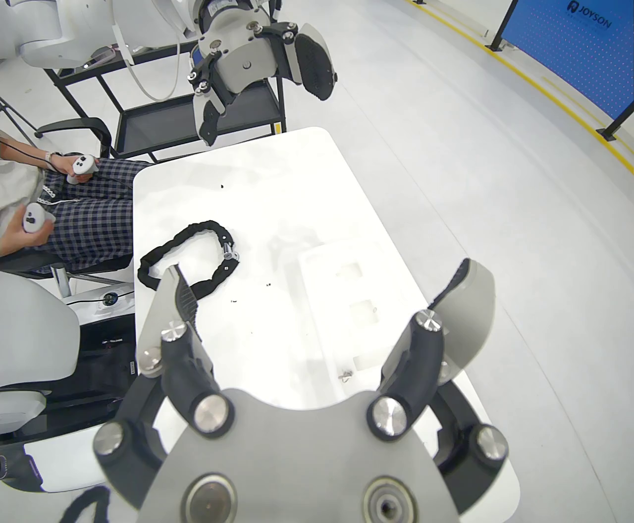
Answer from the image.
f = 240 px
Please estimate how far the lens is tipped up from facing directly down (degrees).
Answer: 23 degrees.
